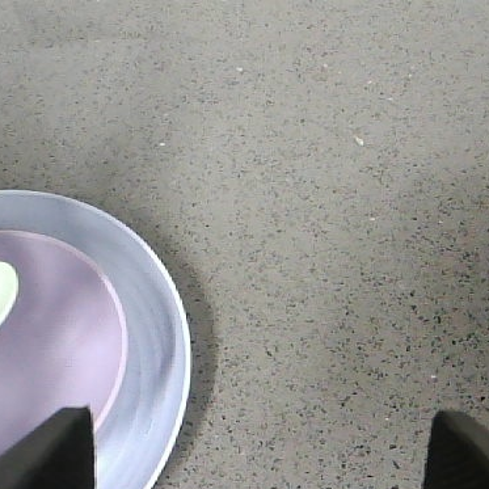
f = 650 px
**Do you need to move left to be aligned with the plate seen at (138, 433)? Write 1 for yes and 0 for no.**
1

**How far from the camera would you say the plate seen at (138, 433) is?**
0.326 m

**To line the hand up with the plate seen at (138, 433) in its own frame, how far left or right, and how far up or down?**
left by 0.062 m and down by 0.111 m

